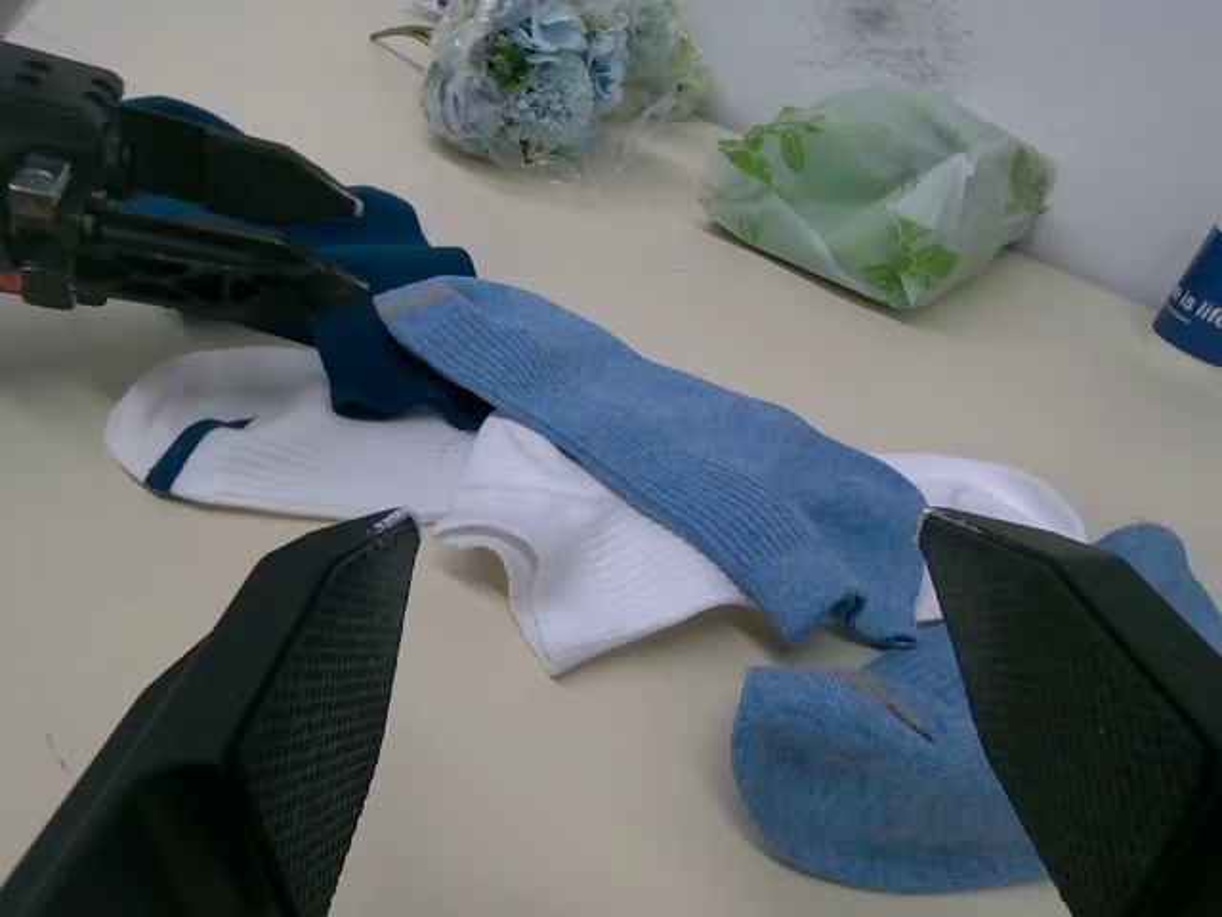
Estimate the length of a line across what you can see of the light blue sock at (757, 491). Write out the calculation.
Actual size ≈ 19.2 cm
Edge pixels: (482, 280), (914, 611)
Size in the image = √((914 - 482)² + (611 - 280)²) = 544 px
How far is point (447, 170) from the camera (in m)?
0.43
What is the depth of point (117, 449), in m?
0.21
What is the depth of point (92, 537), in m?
0.19
